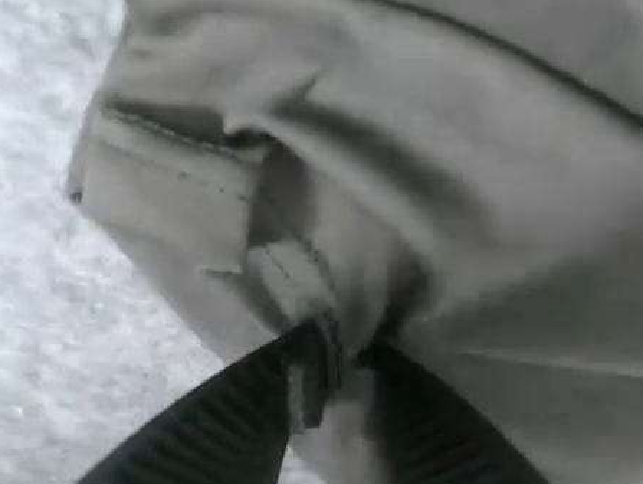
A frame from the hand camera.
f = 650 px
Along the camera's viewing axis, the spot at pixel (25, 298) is 13 centimetres out.
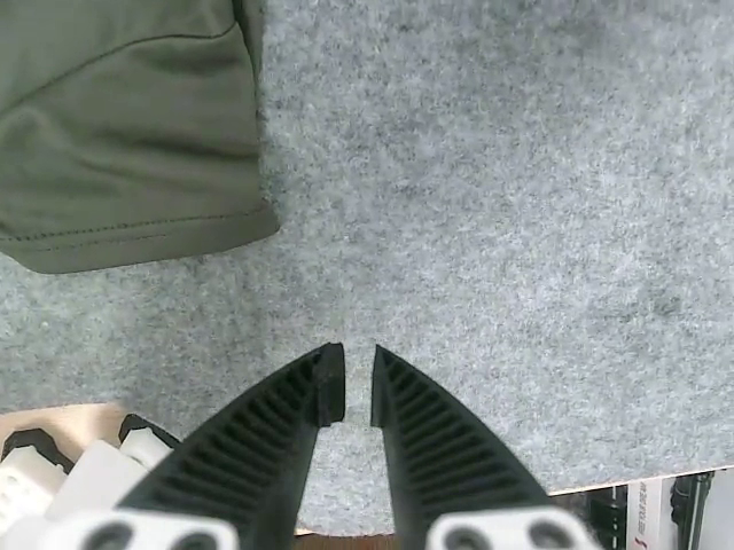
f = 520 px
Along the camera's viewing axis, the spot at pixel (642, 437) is 27 centimetres out.
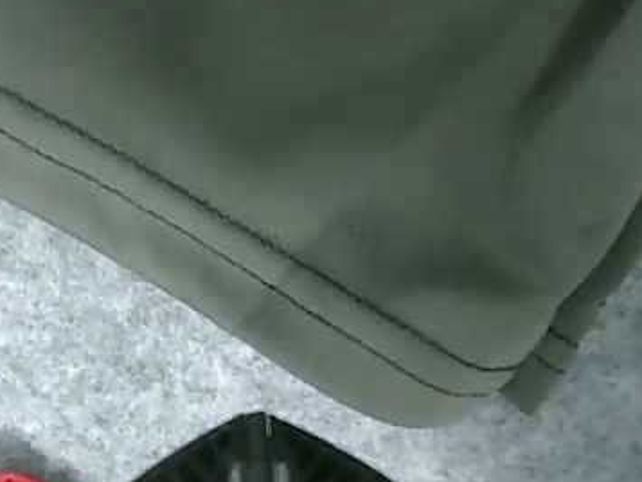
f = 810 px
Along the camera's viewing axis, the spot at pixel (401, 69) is 16 centimetres out.
